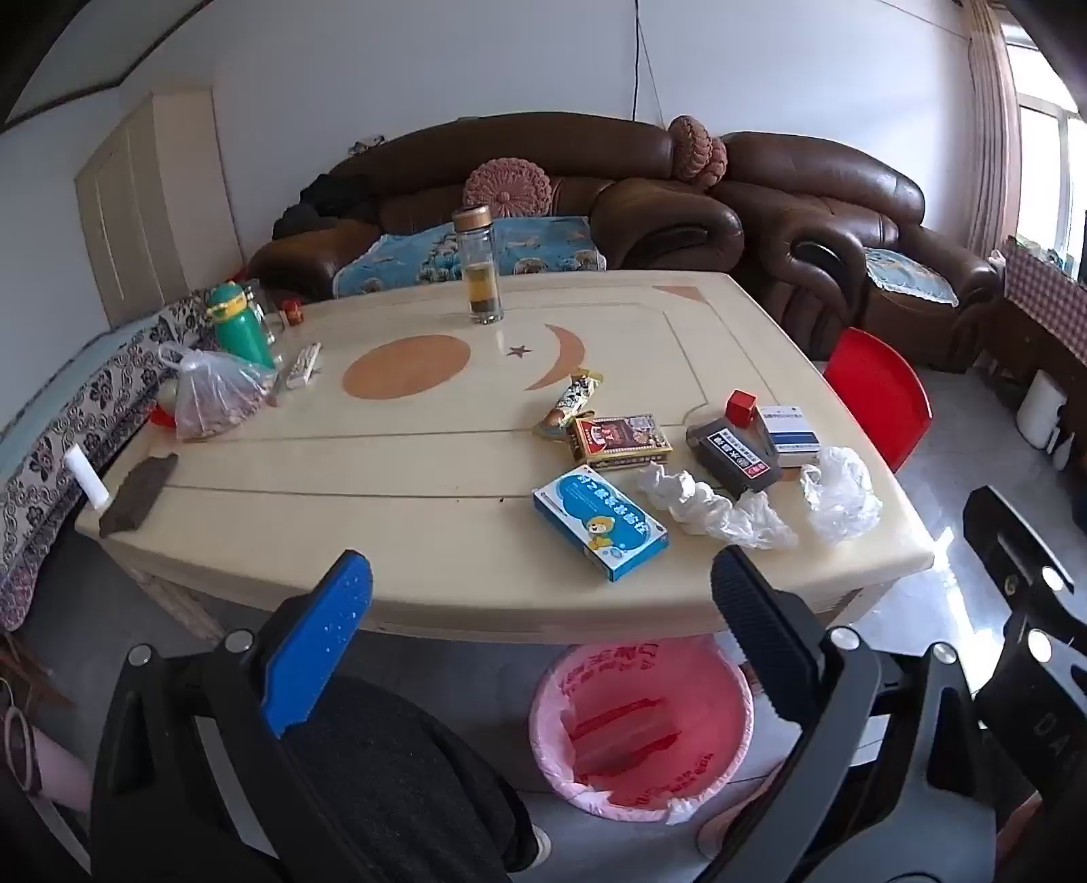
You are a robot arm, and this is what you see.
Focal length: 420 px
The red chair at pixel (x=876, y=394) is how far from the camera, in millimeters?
around 549 mm

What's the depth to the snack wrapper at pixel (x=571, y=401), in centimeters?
around 46 cm

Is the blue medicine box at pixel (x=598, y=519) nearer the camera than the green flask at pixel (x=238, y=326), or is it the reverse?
the blue medicine box

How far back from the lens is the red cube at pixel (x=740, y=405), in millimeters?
around 431 mm

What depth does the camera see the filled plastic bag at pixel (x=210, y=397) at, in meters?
around 0.50 m

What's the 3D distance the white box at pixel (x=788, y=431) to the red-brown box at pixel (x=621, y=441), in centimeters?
around 19 cm

